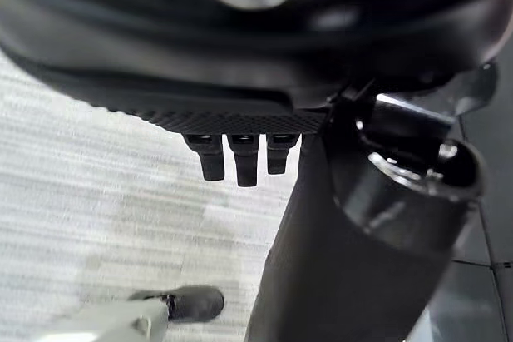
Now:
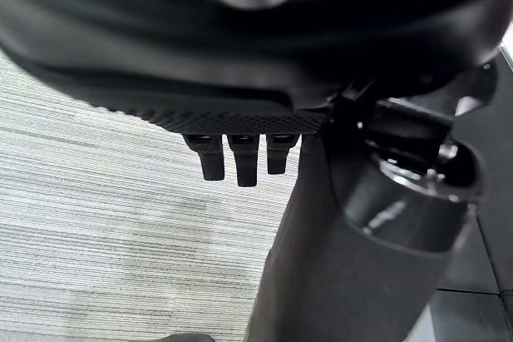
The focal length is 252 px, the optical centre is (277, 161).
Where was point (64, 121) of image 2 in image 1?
hidden
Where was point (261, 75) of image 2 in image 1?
on the gripper
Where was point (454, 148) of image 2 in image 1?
on the gripper
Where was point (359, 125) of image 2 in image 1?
on the gripper
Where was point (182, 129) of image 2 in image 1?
on the gripper
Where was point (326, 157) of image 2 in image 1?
on the gripper
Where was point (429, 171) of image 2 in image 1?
on the gripper
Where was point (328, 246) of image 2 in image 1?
on the gripper
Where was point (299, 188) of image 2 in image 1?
on the gripper
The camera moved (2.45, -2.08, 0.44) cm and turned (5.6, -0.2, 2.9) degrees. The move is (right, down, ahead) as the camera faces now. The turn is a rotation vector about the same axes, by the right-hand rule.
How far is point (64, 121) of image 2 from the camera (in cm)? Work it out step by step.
Same point in image 1: hidden, so can't triangulate
Estimated depth ≈ 60.4 cm
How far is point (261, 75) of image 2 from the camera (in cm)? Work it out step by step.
Same point in image 1: it moves with the camera, so can't triangulate
Estimated depth ≈ 6.0 cm
